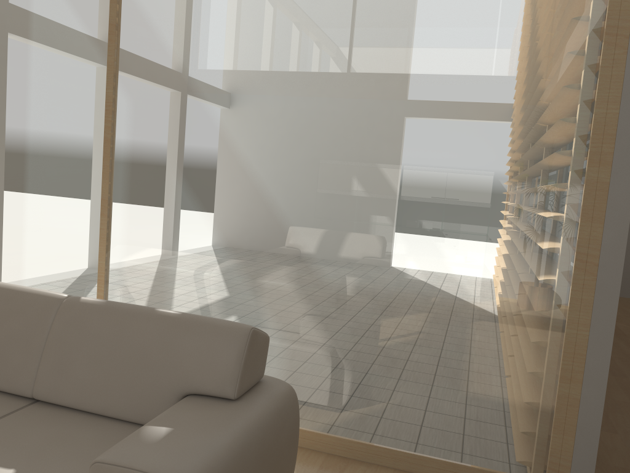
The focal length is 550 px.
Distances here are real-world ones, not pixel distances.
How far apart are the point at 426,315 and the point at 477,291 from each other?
0.90 ft

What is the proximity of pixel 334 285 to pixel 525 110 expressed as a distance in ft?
4.09

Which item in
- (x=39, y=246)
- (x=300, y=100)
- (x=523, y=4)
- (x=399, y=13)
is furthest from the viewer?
(x=39, y=246)

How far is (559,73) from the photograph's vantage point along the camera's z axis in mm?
2454

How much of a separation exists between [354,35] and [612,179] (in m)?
1.38

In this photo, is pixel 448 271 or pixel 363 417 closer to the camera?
pixel 448 271

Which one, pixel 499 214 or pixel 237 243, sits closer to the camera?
pixel 499 214

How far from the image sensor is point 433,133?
2.63 metres

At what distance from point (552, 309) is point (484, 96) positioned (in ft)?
3.41

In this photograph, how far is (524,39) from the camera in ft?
8.16

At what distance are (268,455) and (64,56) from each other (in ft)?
8.58

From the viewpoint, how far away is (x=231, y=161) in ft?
9.70

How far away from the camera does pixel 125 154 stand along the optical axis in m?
3.15

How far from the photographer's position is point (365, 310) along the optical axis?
9.17 feet

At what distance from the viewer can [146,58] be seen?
3063mm

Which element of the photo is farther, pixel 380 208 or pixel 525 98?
pixel 380 208

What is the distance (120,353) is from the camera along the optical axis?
2.20m

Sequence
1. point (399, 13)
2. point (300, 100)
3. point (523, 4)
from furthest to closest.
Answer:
point (300, 100), point (399, 13), point (523, 4)

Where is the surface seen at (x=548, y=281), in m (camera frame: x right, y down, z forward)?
(1.08, 0.21, 2.53)

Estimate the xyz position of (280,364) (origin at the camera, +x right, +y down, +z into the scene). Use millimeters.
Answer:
(-188, 692, 2957)

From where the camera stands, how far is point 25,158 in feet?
11.1

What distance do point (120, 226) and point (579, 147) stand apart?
2462 mm

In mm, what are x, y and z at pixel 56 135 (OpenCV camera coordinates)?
(-1566, -610, 3311)
